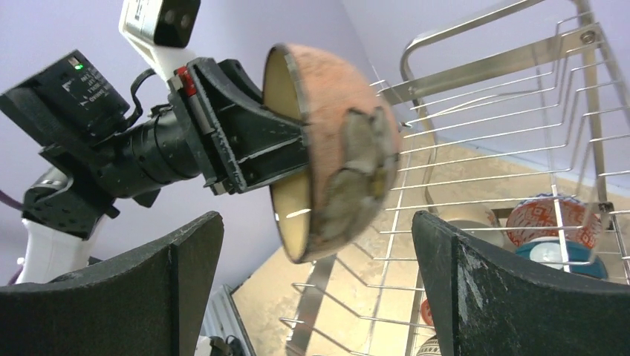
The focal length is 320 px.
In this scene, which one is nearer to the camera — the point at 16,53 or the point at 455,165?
the point at 16,53

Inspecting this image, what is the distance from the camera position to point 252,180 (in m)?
0.242

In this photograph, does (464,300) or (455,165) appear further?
(455,165)

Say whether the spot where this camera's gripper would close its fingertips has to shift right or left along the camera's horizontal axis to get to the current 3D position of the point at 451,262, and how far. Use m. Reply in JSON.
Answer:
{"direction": "right", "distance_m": 0.045}

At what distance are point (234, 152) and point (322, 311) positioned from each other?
0.565m

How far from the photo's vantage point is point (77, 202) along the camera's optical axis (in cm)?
27.4

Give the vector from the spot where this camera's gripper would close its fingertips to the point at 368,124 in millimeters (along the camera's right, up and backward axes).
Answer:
(24, 43, -3)

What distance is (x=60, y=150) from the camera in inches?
10.08

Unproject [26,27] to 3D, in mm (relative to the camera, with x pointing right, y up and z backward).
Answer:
(-512, 272, -556)

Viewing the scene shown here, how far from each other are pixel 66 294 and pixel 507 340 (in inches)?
3.67

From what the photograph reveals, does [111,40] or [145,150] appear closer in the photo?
[145,150]

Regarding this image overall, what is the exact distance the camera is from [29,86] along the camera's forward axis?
224 mm

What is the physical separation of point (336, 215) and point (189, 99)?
149 mm

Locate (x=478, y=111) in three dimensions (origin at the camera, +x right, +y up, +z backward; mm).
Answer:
(352, 161, -720)

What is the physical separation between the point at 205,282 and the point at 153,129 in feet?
0.561

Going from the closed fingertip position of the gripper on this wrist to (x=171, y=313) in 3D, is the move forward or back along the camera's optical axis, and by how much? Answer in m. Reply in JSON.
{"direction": "back", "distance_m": 0.051}

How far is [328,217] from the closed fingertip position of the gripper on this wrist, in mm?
6

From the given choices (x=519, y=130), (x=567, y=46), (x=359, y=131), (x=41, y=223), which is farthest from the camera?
(x=519, y=130)

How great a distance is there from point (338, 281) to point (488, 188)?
38.9 cm

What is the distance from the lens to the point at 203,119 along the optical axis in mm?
231

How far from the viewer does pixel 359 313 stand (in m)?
0.658

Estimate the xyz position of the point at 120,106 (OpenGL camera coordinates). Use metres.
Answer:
(-0.157, 0.060, -0.250)

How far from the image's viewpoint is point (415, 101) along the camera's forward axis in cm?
45.0

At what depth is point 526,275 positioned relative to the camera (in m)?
0.074

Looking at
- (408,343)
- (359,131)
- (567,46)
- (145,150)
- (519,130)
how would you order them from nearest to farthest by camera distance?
(359,131) → (145,150) → (567,46) → (408,343) → (519,130)

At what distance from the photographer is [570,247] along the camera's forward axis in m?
0.407

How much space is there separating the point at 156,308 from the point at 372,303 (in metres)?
0.624
